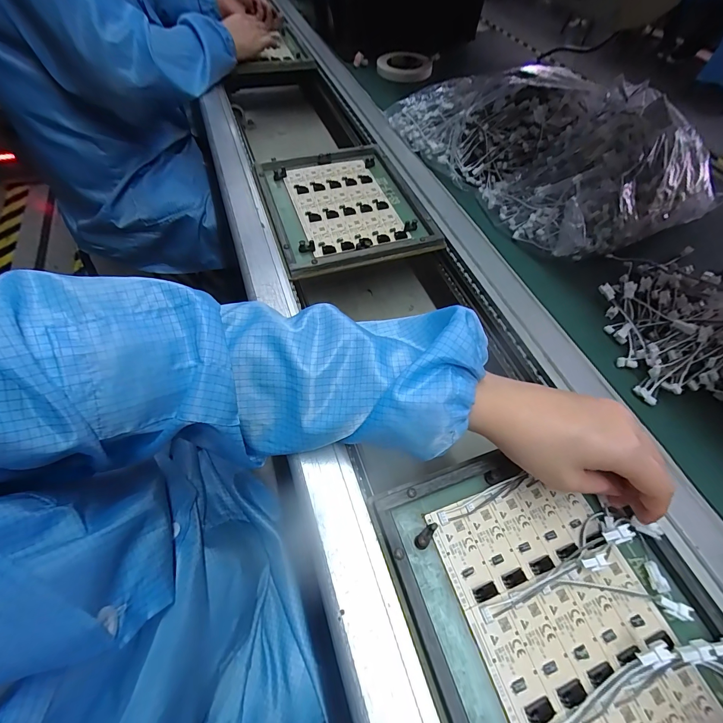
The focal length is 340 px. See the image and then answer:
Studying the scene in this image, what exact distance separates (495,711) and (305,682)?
249 millimetres

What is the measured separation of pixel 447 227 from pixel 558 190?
5.19 inches

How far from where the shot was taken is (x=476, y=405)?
23.6 cm

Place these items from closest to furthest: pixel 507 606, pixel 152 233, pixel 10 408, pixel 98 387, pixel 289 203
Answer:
1. pixel 10 408
2. pixel 98 387
3. pixel 507 606
4. pixel 289 203
5. pixel 152 233

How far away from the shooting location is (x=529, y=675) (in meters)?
0.222

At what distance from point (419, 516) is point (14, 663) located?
0.752 ft

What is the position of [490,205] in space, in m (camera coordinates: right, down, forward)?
(0.179, -0.217, 0.474)

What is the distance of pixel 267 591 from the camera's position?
0.404 meters

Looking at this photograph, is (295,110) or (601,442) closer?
(601,442)

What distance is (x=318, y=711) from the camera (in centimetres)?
36.4

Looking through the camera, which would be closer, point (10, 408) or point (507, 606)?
point (10, 408)

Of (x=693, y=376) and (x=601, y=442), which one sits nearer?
(x=601, y=442)

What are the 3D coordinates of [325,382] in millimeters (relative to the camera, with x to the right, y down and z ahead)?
(-27, 15, 248)

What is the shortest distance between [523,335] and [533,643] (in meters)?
0.265

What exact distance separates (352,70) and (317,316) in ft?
2.554

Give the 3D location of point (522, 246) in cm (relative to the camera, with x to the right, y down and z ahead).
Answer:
(21.2, -15.1, 44.9)

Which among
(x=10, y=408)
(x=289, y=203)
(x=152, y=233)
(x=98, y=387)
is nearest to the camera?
(x=10, y=408)

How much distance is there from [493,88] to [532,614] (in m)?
0.643

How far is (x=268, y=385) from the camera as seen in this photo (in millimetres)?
256

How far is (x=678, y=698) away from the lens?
218 mm

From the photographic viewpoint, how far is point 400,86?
75.4 cm

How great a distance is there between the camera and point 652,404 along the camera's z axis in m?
0.323

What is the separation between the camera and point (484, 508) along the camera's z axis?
10.80 inches
